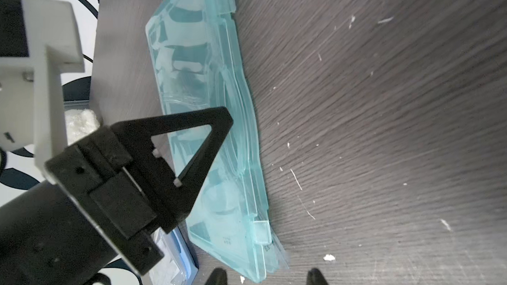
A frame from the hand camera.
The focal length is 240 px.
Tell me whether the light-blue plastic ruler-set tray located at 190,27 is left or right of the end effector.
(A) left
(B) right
(A) left
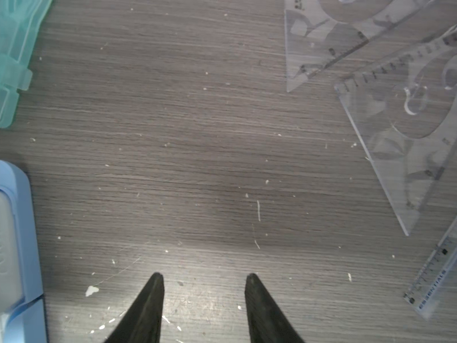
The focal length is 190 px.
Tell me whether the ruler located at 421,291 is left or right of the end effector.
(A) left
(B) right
(B) right
